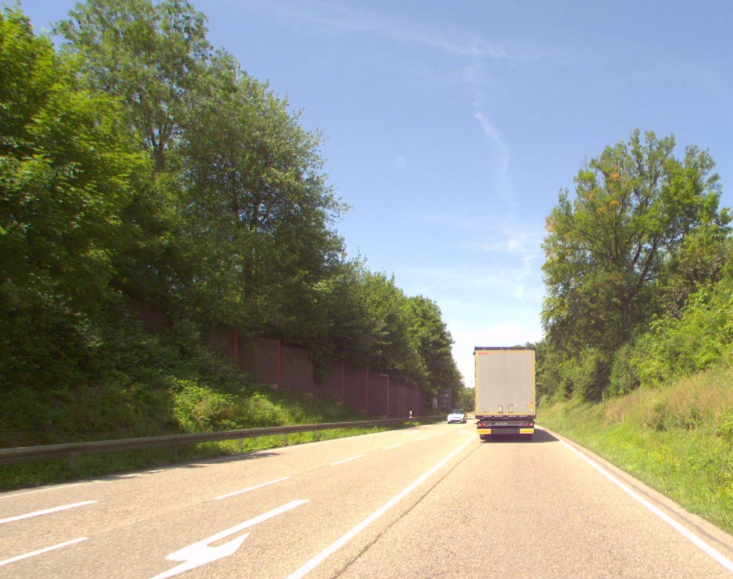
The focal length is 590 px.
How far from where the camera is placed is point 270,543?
6.64m

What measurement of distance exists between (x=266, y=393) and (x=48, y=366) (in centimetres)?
1485

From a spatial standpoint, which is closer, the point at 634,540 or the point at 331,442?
the point at 634,540

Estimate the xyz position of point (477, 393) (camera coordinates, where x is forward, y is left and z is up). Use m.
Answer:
(22.84, -4.43, -4.02)

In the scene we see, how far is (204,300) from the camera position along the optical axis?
3293 cm

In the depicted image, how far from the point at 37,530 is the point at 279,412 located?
23092 mm

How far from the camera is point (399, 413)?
56.4 metres

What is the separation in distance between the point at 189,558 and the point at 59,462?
38.6 ft

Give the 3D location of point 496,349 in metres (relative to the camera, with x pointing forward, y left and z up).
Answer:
(23.18, -5.25, -2.31)

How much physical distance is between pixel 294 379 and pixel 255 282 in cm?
650

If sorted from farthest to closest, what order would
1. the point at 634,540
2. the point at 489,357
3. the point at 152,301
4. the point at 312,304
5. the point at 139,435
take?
the point at 312,304
the point at 152,301
the point at 489,357
the point at 139,435
the point at 634,540

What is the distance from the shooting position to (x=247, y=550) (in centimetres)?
640

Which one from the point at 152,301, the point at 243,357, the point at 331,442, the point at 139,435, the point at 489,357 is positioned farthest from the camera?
the point at 243,357

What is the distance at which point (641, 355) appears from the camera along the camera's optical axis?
34.4m

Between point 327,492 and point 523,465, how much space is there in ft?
18.8

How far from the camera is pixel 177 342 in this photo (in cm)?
2953

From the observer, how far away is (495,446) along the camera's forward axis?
20694 millimetres

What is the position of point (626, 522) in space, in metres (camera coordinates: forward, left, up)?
(6.59, -3.26, -2.88)

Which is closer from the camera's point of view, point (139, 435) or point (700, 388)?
point (700, 388)

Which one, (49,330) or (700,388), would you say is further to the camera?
(49,330)

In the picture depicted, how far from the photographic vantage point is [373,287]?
181 feet

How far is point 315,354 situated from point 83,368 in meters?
20.0

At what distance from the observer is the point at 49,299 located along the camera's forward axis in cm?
2165
